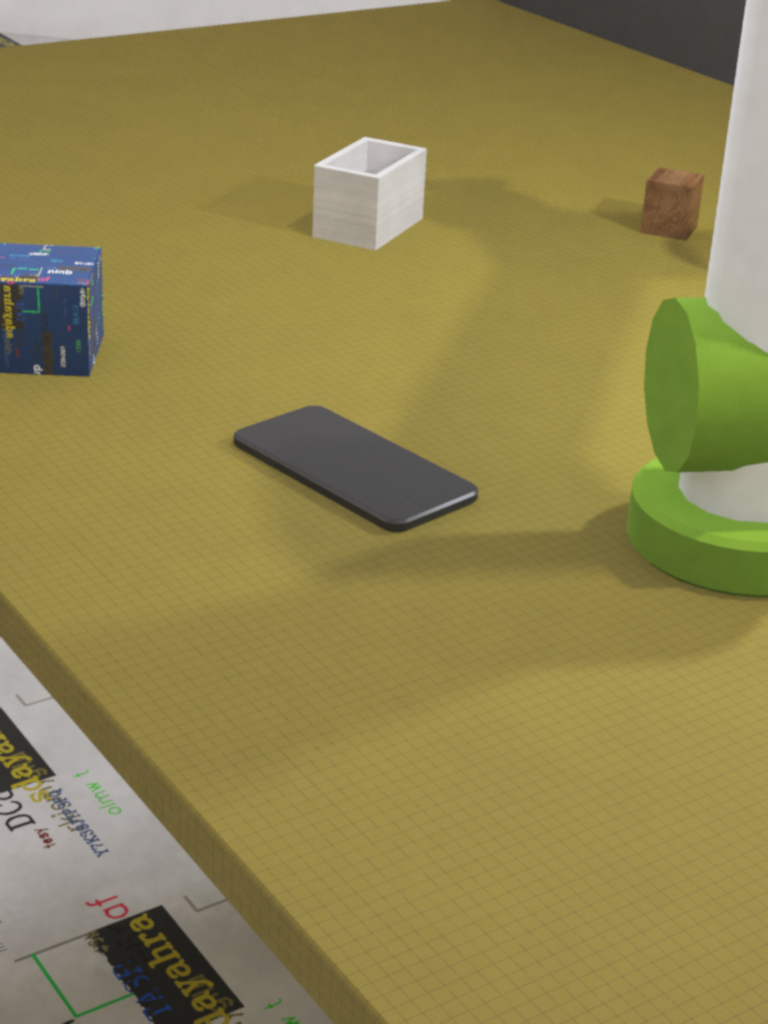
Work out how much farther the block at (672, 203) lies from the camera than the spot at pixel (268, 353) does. 0.8 ft
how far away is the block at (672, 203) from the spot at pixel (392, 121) 1.3 ft
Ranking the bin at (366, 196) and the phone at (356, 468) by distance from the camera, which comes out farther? the bin
